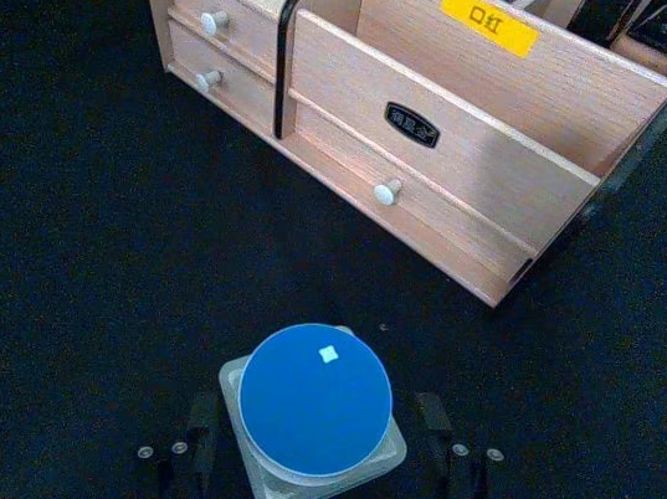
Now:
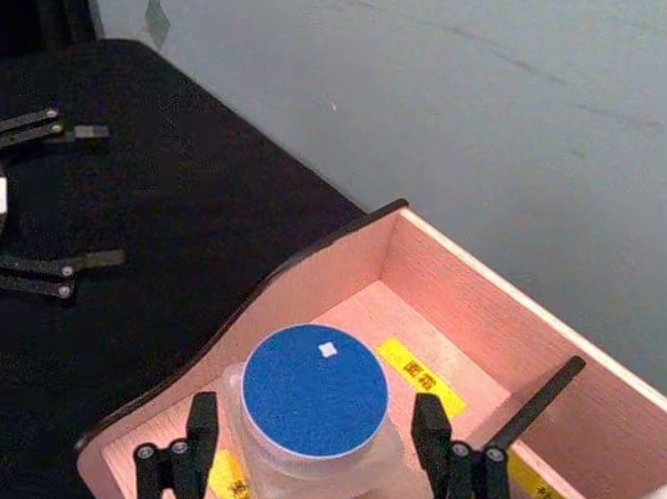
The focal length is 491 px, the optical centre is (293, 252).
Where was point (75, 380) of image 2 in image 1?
[105, 8]
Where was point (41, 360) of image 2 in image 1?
[72, 0]
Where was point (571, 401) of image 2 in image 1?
out of view
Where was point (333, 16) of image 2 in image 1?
out of view
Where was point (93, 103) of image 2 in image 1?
out of view
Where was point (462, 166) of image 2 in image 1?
out of view
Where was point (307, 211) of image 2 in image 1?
out of view
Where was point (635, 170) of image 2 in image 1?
out of view
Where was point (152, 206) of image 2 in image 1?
out of view
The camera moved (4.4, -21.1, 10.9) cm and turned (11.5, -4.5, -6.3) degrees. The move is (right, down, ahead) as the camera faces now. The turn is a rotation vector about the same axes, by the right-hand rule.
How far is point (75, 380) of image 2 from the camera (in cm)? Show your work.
In image 1: (105, 8)
Lens distortion: small
Corrected for the turn = (105, 8) rotated by (-11.5, 4.5, 6.3) degrees = (180, 110)
Disparity in y = 110 - 380 = -270 px
Pixels from centre = 110 - 252 = -142 px
Depth = (focal length * move down - pixels from centre * move ahead) / disparity = (491 * (-21.1) - (-142) * 10.9) / (-270) = (-10360.1 - (-1547.8)) / (-270) = -8812.3 / (-270) = 32.6 cm
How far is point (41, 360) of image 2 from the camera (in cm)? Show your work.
In image 1: (72, 0)
Lens distortion: small
Corrected for the turn = (72, 0) rotated by (-11.5, 4.5, 6.3) degrees = (153, 101)
Disparity in y = 101 - 360 = -259 px
Pixels from centre = 101 - 252 = -151 px
Depth = (focal length * move down - pixels from centre * move ahead) / disparity = (491 * (-21.1) - (-151) * 10.9) / (-259) = (-10360.1 - (-1645.9)) / (-259) = -8714.2 / (-259) = 33.6 cm
